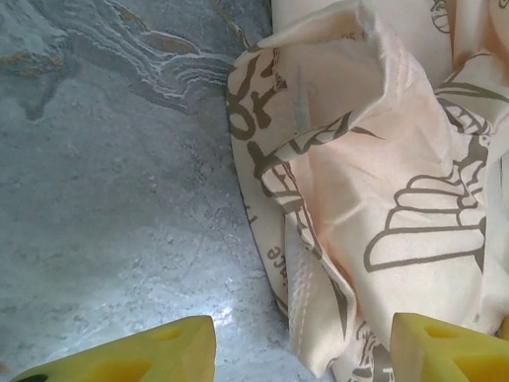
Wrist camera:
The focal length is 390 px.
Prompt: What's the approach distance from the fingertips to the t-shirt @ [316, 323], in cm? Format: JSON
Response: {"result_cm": 3.1}

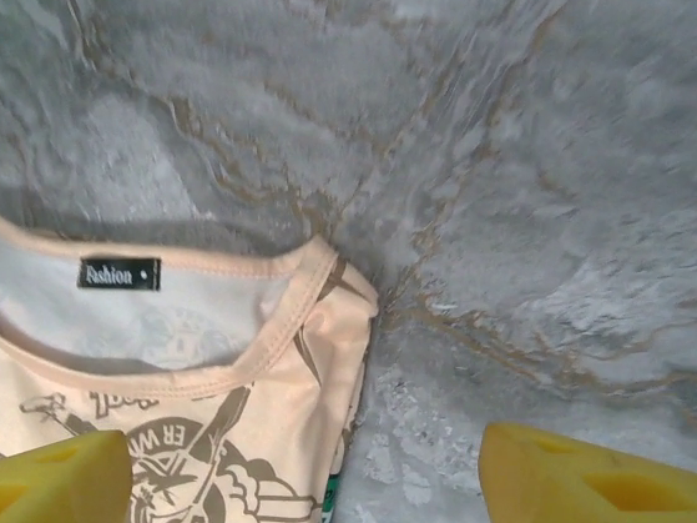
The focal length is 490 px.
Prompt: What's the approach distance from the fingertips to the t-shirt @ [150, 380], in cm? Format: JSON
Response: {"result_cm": 11.1}

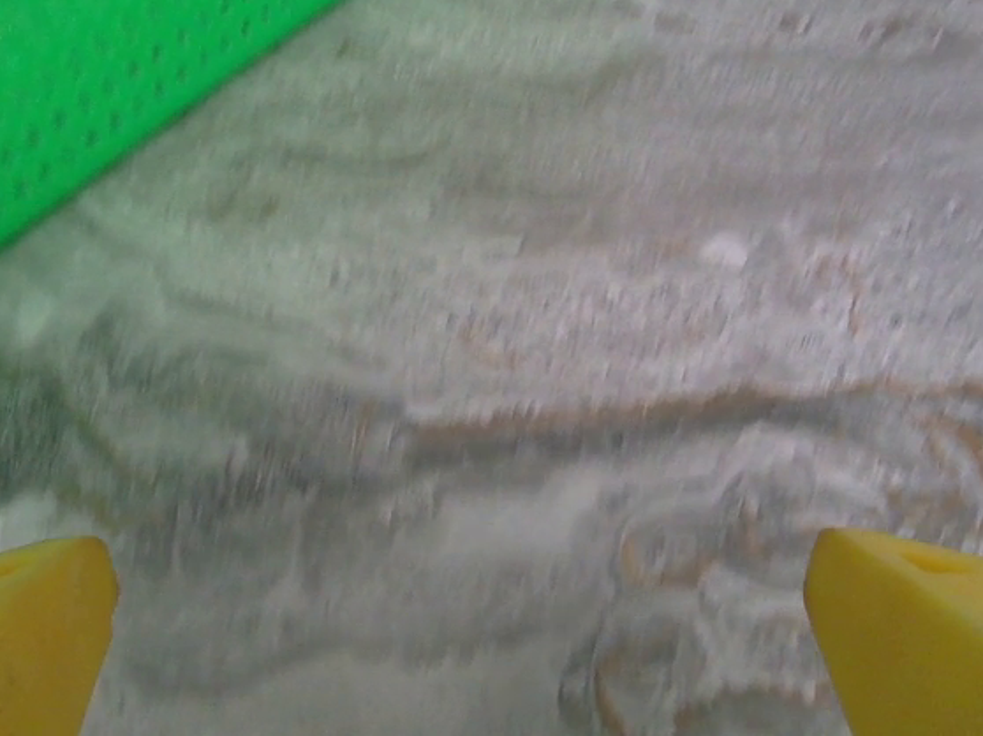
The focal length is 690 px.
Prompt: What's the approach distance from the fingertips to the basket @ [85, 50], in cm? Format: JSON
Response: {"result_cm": 9.5}

